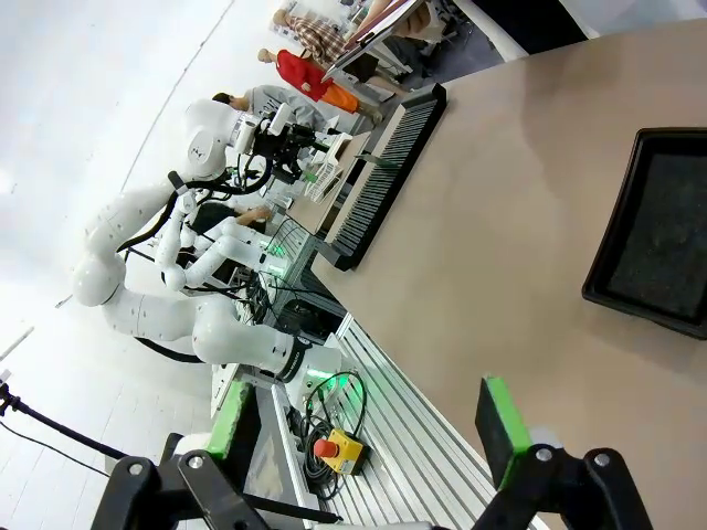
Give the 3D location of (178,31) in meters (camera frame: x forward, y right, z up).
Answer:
(4.294, -2.393, 3.270)

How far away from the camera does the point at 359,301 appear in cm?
78.6

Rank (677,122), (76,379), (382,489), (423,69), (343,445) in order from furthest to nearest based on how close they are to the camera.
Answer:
(423,69) → (76,379) → (343,445) → (382,489) → (677,122)

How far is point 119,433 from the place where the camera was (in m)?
2.842

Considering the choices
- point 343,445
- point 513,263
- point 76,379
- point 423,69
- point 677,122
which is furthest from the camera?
point 423,69

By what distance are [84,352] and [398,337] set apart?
4.187 metres

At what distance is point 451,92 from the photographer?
2.795 ft

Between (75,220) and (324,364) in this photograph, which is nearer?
(324,364)

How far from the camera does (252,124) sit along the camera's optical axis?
2.666 feet

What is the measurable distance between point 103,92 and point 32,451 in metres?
4.499

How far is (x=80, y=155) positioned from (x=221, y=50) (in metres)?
2.424

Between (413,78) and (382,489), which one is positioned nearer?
(382,489)

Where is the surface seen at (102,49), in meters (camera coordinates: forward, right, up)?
(4.010, -3.456, 3.063)

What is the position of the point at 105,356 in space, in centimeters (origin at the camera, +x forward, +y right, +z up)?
(369.0, -273.5, -90.0)

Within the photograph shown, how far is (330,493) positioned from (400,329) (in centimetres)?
48.2

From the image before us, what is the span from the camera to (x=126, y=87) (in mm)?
4328

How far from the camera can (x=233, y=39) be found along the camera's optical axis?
4568 millimetres

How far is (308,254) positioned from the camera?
207.5cm

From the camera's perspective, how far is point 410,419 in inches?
28.60

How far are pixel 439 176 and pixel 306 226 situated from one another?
1.491 meters

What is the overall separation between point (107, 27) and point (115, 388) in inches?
183.64

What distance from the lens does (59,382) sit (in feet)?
9.295

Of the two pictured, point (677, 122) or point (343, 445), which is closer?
point (677, 122)
